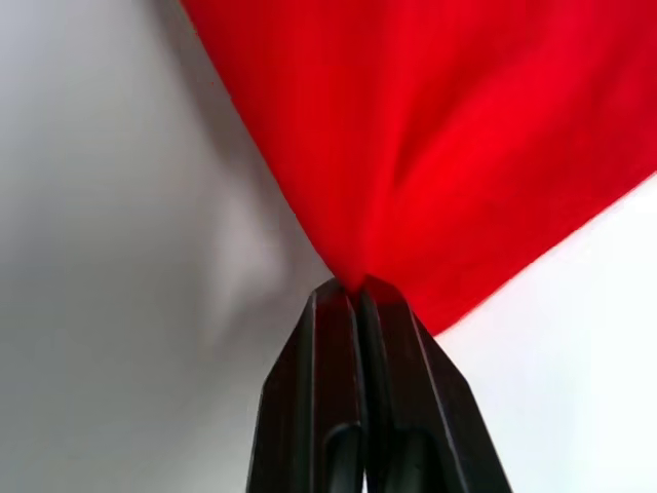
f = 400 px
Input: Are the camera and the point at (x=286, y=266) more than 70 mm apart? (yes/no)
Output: Yes.
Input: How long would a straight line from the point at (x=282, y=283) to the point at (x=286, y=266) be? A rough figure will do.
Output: 5 mm.
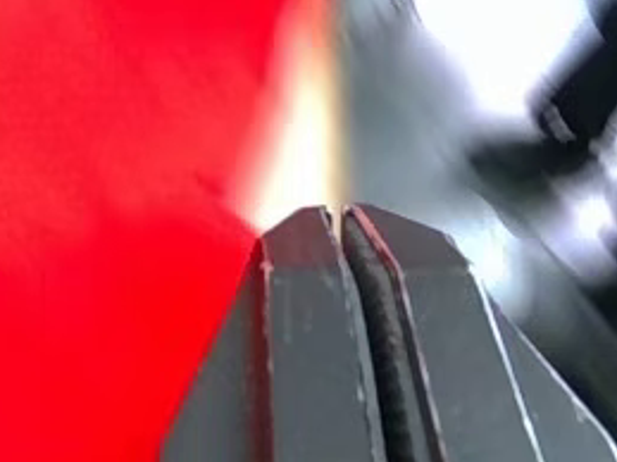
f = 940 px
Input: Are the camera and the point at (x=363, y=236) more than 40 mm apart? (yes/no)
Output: Yes.
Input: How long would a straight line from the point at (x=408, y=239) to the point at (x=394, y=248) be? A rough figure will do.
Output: 2 mm.
